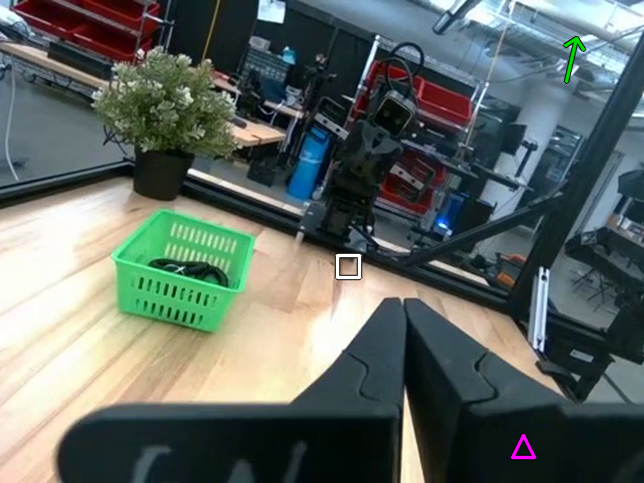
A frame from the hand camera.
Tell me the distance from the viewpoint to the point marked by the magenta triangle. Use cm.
4.1
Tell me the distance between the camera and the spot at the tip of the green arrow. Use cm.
437.0
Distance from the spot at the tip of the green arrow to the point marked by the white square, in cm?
502.3
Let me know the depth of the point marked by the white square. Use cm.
73.2
